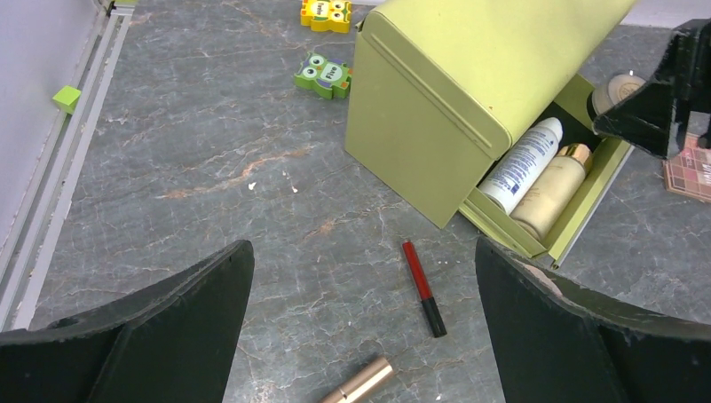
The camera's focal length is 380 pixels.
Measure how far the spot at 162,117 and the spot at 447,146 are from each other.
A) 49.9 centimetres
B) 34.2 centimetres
B
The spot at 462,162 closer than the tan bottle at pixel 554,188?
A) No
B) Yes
B
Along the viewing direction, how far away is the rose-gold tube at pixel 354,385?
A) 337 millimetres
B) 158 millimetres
A
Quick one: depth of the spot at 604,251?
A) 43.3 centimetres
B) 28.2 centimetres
A
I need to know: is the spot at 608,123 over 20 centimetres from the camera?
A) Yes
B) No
A
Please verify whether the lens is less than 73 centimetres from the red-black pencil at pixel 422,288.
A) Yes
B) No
A
